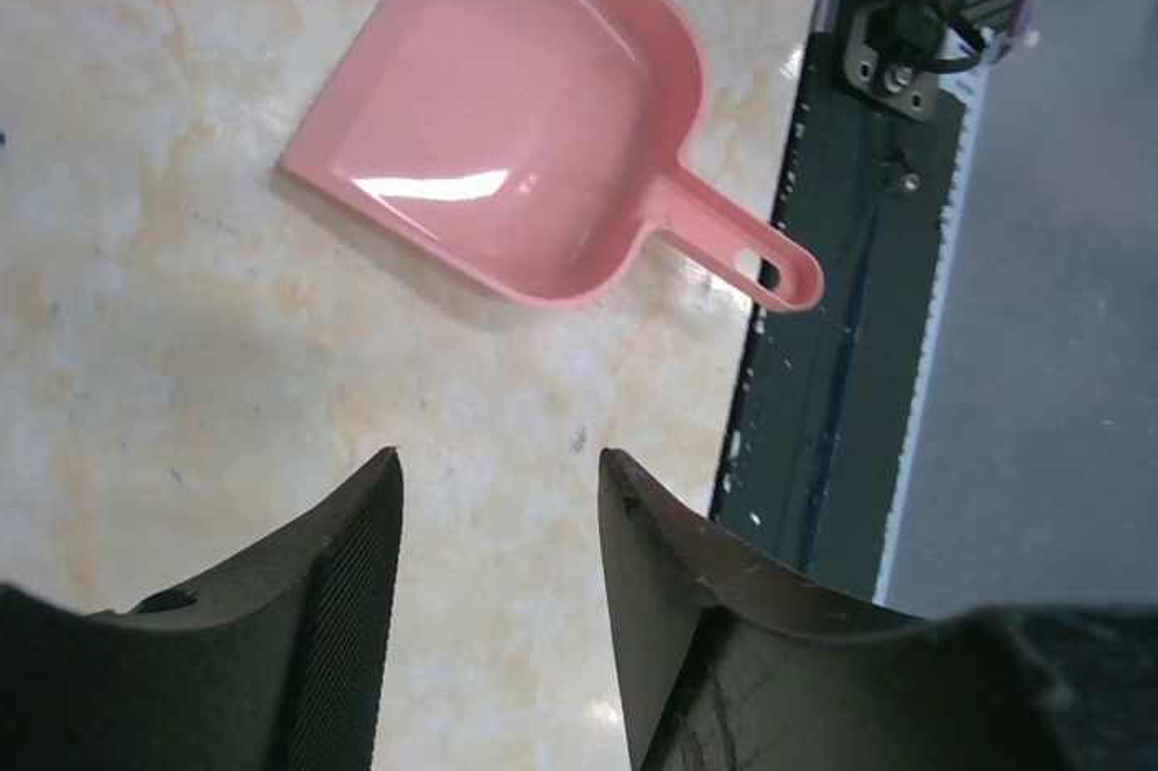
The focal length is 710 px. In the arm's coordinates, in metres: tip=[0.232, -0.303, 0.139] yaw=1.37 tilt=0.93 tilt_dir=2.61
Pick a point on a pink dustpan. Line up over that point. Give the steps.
Pink dustpan: pixel (497, 129)
Going straight down, the gripper lands at: (369, 426)
Error right in the image ≈ 0.050 m
Error up in the image ≈ 0.116 m
Image right, in the arm's axes = (cos(yaw), sin(yaw)) = (cos(1.37), sin(1.37)) = (0.199, 0.980)
Image up, in the arm's axes = (-sin(yaw), cos(yaw)) = (-0.980, 0.199)
Move = error right × image right + error up × image up = 0.050 × (0.199, 0.980) + 0.116 × (-0.980, 0.199) = (-0.104, 0.072) m
New position = tip + move = (0.232, -0.303) + (-0.104, 0.072) = (0.128, -0.231) m
Length of the move = √((-0.104)² + 0.072²) = 0.126 m
Lined up already (within 0.02 m)? 0.126 ≥ 0.02, so no
